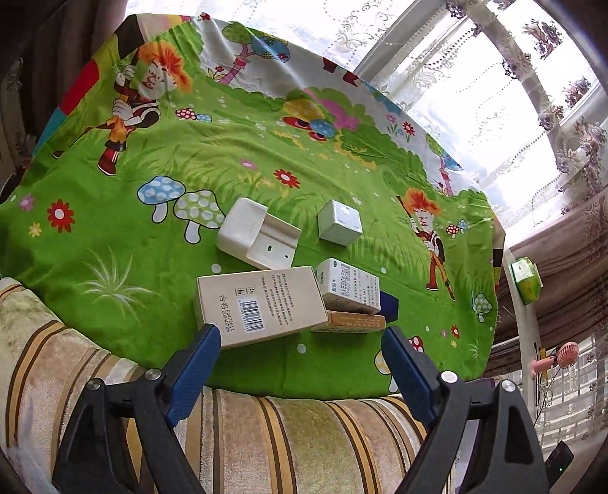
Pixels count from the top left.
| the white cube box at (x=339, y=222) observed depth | 27.0 centimetres. |
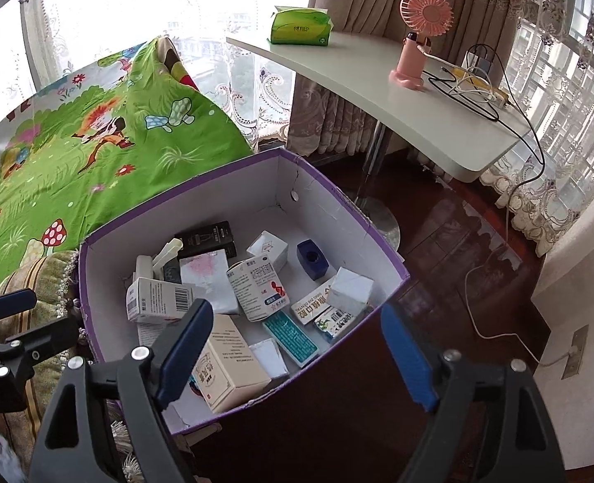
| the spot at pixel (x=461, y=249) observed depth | 111.3 centimetres. |
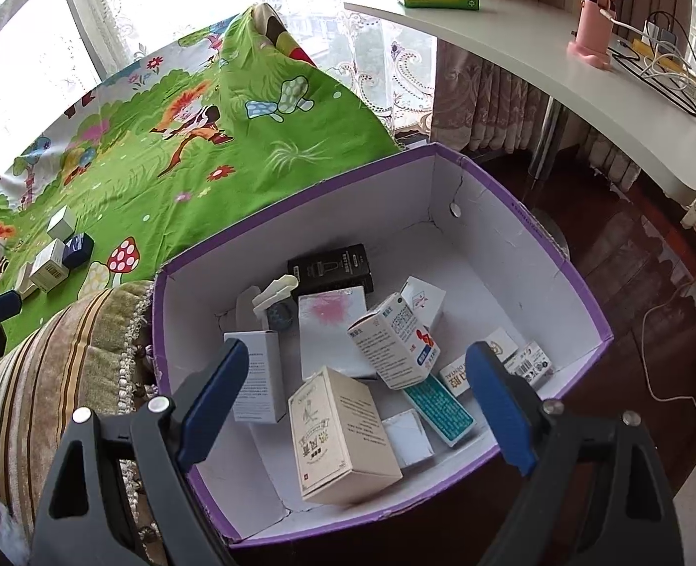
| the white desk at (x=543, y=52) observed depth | 21.5 centimetres. |
